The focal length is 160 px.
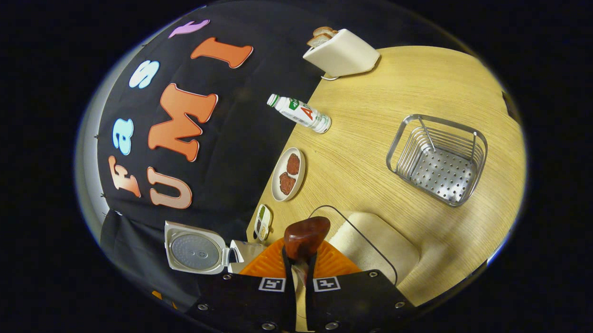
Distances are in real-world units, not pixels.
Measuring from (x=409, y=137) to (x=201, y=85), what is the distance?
2.476 ft

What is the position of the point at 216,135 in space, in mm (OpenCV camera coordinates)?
(-375, -166, 624)

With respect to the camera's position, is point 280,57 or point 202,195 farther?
point 202,195

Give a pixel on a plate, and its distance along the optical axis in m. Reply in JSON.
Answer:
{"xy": [288, 174], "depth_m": 0.547}

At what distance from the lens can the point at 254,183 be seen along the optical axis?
2.715 feet

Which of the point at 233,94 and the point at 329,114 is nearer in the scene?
the point at 329,114

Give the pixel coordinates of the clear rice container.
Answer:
(372, 242)

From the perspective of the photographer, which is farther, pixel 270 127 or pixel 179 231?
pixel 270 127

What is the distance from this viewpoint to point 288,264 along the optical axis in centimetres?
9.0

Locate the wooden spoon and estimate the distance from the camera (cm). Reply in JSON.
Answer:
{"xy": [305, 238], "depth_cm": 9.4}

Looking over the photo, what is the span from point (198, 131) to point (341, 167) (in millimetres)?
637

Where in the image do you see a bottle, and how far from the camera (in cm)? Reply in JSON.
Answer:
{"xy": [300, 113], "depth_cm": 37.2}

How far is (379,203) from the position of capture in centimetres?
22.3

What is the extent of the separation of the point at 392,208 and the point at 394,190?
34 millimetres

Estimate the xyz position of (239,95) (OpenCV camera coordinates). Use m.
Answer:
(-0.254, -0.360, 0.573)

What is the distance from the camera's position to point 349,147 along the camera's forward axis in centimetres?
33.2

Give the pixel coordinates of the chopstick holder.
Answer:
(436,159)

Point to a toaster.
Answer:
(341, 53)

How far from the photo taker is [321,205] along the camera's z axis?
1.164ft

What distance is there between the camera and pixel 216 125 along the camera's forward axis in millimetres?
599

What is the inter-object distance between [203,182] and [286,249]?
0.78 meters

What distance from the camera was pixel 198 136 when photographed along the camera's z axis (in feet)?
1.92

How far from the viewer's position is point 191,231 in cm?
36.2
